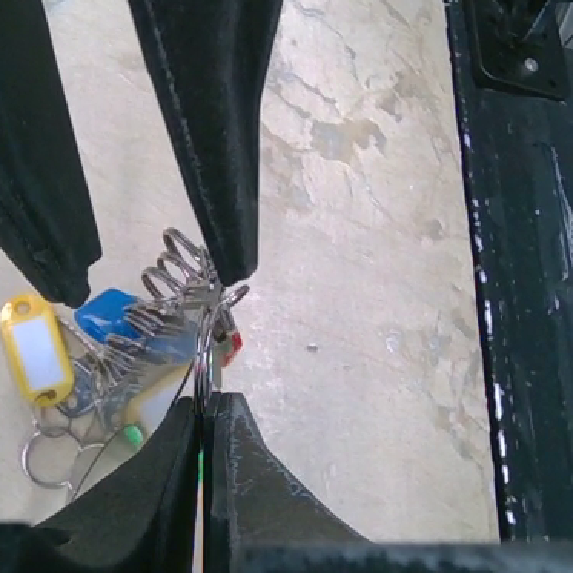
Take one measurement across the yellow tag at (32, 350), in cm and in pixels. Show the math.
Actual size ≈ 2.3 cm
Edges: (8, 358), (63, 342)
Size in pixels = √((63 − 8)² + (358 − 342)²) = 57 px
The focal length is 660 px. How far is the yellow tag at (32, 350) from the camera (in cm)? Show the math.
Distance = focal length × actual size ÷ size in pixels = 660 × 2.3 ÷ 57 = 26.6 cm
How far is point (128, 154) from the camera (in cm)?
32.2
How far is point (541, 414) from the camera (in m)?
0.341
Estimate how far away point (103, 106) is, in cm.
32.8
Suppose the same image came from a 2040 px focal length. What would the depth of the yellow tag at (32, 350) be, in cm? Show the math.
Distance = focal length × actual size ÷ size in pixels = 2040 × 2.3 ÷ 57 = 82.3 cm
